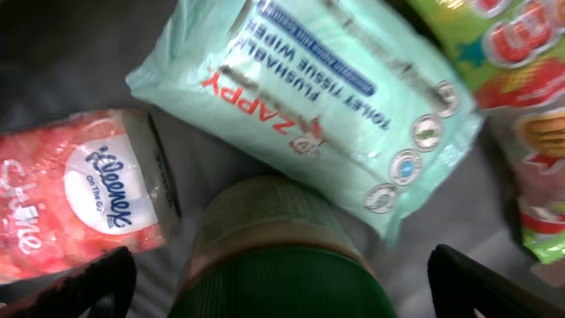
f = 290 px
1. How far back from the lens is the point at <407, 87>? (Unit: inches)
4.1 inches
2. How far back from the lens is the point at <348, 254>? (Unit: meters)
0.080 meters
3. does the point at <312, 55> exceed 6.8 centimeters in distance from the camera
yes
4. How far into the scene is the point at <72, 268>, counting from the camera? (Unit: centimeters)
10.6 centimeters
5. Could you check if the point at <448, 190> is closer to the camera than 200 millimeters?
yes
